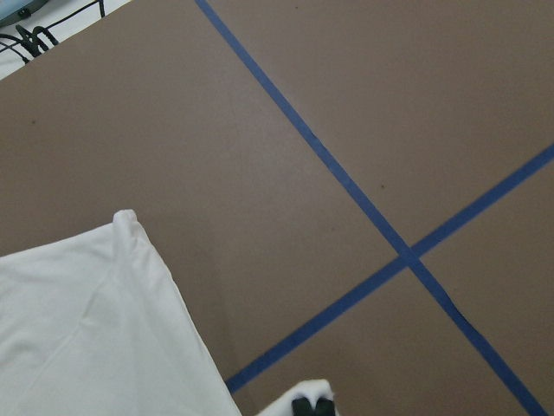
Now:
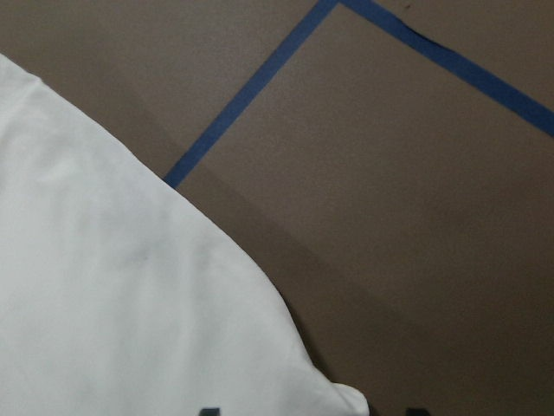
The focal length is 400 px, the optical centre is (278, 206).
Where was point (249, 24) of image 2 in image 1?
[340, 257]
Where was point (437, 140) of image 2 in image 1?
[459, 398]
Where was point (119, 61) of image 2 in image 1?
[233, 248]
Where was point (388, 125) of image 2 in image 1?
[427, 374]
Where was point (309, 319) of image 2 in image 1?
out of view
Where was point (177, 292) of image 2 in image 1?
out of view
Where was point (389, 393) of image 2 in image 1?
out of view
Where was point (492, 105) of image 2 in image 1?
[501, 384]
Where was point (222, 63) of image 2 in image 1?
[314, 281]
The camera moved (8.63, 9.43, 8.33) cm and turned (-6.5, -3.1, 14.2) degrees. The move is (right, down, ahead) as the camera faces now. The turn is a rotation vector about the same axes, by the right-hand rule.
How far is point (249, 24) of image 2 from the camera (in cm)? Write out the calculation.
In image 1: (340, 257)
Lens distortion: small
With the camera's turn undone = (340, 257) rotated by (6.5, 3.1, -14.2) degrees = (367, 193)
Parallax in y = 193 − 24 = 169 px
Pixels from centre = 193 − 206 = -13 px
Depth = (focal length × move down − pixels from centre × move ahead) / parallax = (400 × 9.43 − (-13) × 8.33) / 169 = (3772 − (-108.29)) / 169 = 3880.29 / 169 = 23.0 cm
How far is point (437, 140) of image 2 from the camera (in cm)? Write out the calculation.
In image 1: (459, 398)
Lens distortion: small
With the camera's turn undone = (459, 398) rotated by (6.5, 3.1, -14.2) degrees = (514, 299)
Parallax in y = 299 − 140 = 159 px
Pixels from centre = 299 − 206 = 93 px
Depth = (focal length × move down − pixels from centre × move ahead) / parallax = (400 × 9.43 − 93 × 8.33) / 159 = (3772 − 774.69) / 159 = 2997.31 / 159 = 18.9 cm
